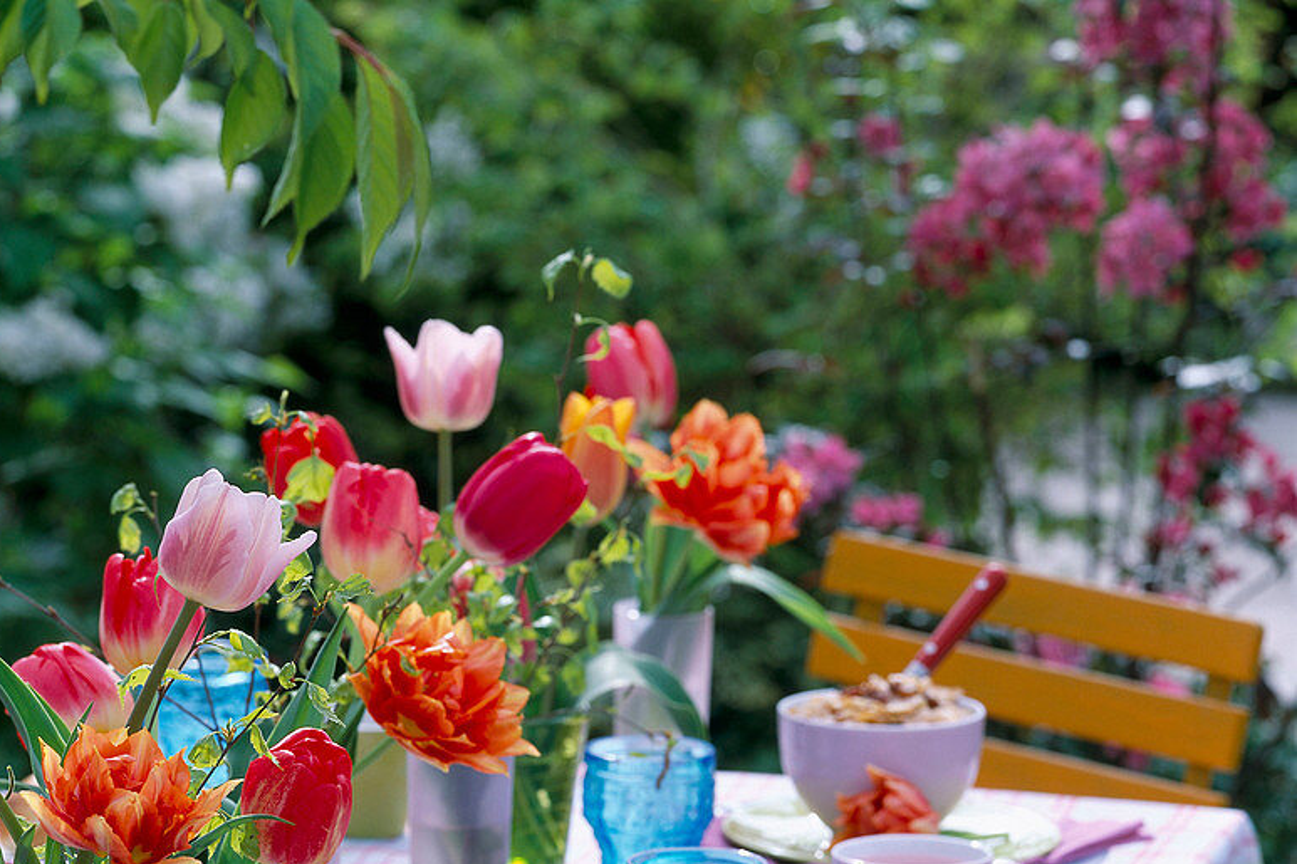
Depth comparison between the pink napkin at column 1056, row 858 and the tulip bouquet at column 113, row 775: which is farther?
the pink napkin
